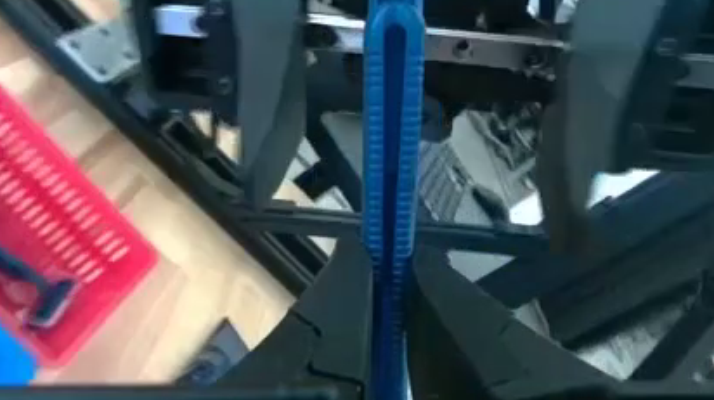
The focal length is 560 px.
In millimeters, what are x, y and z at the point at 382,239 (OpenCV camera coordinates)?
(4, 7, 100)

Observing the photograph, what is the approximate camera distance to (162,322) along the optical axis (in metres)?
0.441

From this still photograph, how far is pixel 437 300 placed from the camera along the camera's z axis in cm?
8.2

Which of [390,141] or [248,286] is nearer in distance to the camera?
[390,141]

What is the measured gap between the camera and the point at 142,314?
43.1 cm

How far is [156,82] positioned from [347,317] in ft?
0.430

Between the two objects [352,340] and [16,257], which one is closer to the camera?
[352,340]

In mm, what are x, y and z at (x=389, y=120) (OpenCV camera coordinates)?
(5, -13, 93)

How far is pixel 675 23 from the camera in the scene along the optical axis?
14.9 cm

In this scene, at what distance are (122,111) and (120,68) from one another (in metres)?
0.051

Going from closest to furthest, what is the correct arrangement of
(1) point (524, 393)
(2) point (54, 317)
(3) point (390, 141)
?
(1) point (524, 393)
(3) point (390, 141)
(2) point (54, 317)

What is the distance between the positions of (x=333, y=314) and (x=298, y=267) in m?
0.534

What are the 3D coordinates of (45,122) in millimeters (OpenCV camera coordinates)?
(-272, -68, 473)

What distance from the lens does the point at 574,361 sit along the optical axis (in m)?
0.066

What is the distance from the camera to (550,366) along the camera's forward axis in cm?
6.4

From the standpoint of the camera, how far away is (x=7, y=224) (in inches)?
14.32

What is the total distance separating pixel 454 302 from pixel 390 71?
0.037m

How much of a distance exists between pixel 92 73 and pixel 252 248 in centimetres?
23.4

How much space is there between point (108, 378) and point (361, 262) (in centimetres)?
35.0

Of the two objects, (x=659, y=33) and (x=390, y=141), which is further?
(x=659, y=33)

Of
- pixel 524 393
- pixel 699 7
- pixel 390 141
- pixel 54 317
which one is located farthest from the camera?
pixel 54 317

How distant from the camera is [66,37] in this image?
52.4cm

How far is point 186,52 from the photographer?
177 mm
